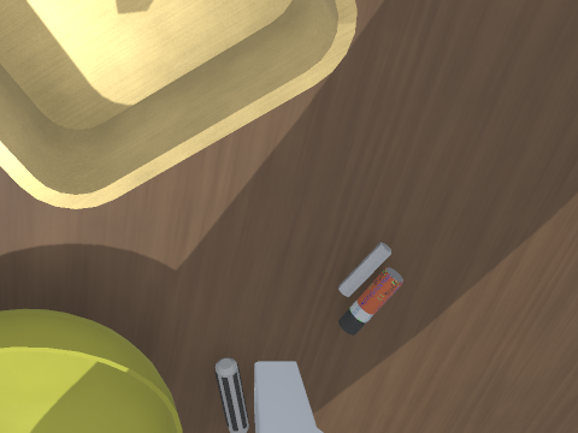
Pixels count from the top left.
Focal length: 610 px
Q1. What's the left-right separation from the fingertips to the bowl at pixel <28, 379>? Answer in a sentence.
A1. It's 87 mm to the left.

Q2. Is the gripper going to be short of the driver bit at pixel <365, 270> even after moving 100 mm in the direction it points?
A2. yes

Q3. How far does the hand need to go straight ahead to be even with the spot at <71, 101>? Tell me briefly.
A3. Looks like 167 mm.

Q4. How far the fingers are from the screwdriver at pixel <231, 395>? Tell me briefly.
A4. About 285 mm straight-line.

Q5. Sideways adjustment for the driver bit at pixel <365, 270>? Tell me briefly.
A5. Something like 124 mm to the right.

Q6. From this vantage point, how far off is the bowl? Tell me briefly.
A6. Depth: 389 mm.

